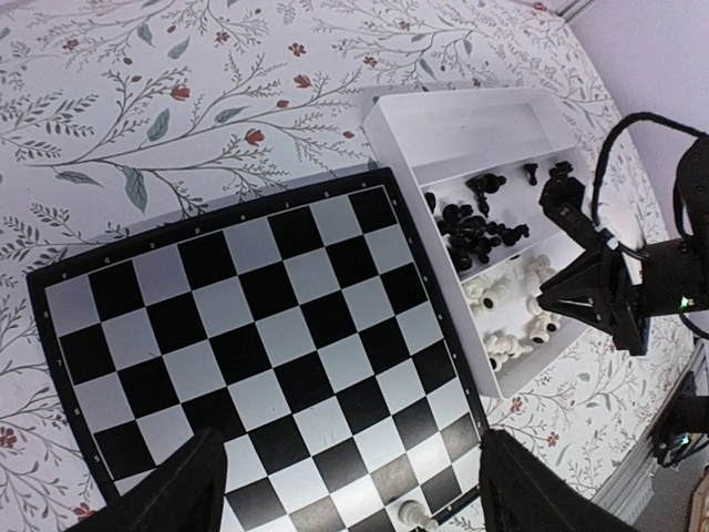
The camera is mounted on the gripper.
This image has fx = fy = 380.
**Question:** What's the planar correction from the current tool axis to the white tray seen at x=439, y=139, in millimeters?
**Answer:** 82 mm right; 45 mm up

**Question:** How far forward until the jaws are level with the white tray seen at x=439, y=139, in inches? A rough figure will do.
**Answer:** 12 in

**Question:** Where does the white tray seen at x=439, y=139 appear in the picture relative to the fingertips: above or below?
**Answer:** above

